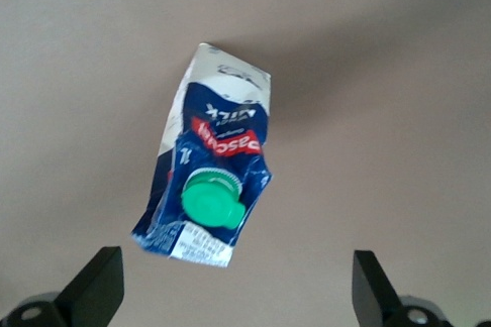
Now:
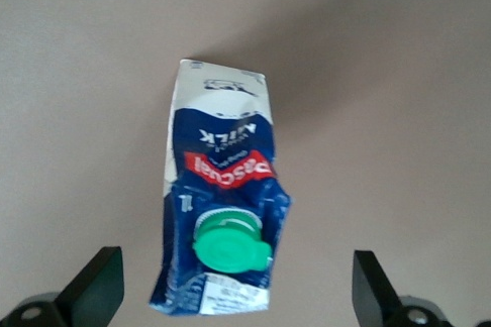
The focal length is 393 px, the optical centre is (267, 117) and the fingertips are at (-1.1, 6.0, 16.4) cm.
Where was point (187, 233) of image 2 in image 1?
[179, 182]
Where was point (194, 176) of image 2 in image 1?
[196, 137]
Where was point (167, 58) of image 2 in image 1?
[189, 38]
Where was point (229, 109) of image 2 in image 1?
[236, 93]
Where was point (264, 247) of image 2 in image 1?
[239, 208]
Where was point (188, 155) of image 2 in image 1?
[195, 120]
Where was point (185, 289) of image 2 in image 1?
[164, 231]
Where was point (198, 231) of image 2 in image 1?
[189, 182]
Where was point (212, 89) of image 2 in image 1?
[224, 73]
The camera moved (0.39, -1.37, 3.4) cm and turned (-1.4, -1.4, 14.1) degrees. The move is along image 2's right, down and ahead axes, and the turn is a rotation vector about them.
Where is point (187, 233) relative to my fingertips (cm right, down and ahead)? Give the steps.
Match in image 1: (179, 182)
Lens distortion: small
Corrected for the turn = (179, 182) rotated by (1.4, 1.4, -14.1) degrees = (206, 190)
Parallax in y = 190 - 233 = -43 px
Pixels from centre = 190 - 117 = 73 px
Depth = (focal length * move down - pixels from centre * move ahead) / parallax = (393 * (-1.37) - 73 * 3.4) / (-43) = (-538.41 - 248.2) / (-43) = -786.61 / (-43) = 18.3 cm
Right of the camera = (x - centre x) * depth / focal length = (187 - 267) * 18.3 / 393 = -3.7 cm
Down from the camera = (y - centre y) * depth / focal length = (233 - 117) * 18.3 / 393 = 5.4 cm
From the fingertips = (right, down, depth) - fingertips = (-3.7, 5.4, 18.3) - (-1.1, 6.0, 16.4) = (-2.6, -0.6, 1.9) cm
Between the fingers? no
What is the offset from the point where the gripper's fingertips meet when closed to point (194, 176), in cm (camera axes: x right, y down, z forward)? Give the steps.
Match in image 1: (196, 137)
Lens distortion: small
Corrected for the turn = (196, 137) rotated by (1.4, 1.4, -14.1) degrees = (212, 143)
Parallax in y = 143 - 176 = -33 px
Pixels from centre = 143 - 117 = 26 px
Depth = (focal length * move down - pixels from centre * move ahead) / parallax = (393 * (-1.37) - 26 * 3.4) / (-33) = (-538.41 - 88.4) / (-33) = -626.81 / (-33) = 19.0 cm
Right of the camera = (x - centre x) * depth / focal length = (194 - 267) * 19.0 / 393 = -3.5 cm
Down from the camera = (y - centre y) * depth / focal length = (176 - 117) * 19.0 / 393 = 2.9 cm
From the fingertips = (right, down, depth) - fingertips = (-3.5, 2.9, 19.0) - (-1.1, 6.0, 16.4) = (-2.4, -3.1, 2.6) cm
Between the fingers? no
